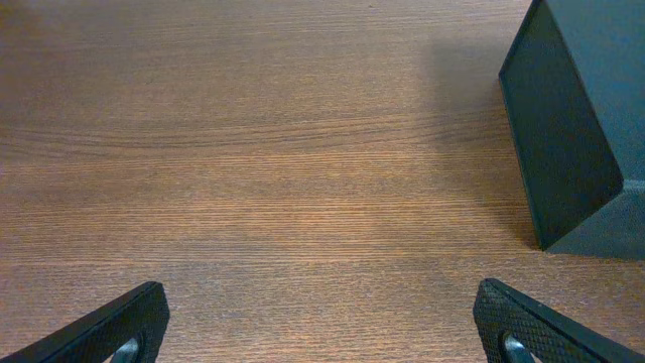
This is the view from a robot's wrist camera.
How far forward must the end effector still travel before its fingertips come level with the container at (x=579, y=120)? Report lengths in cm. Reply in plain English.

In the gripper's forward direction, the gap from the tips to the container at (x=579, y=120) measures 11.5 centimeters.

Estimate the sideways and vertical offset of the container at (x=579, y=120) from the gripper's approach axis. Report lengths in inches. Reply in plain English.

The in-plane displacement from the gripper axis to the container at (x=579, y=120) amounts to 5.9 inches right and 0.8 inches up.

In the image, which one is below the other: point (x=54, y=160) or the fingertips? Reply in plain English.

The fingertips appear below point (x=54, y=160) in the image.

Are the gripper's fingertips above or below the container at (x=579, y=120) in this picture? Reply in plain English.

In the picture, the gripper's fingertips are below the container at (x=579, y=120).

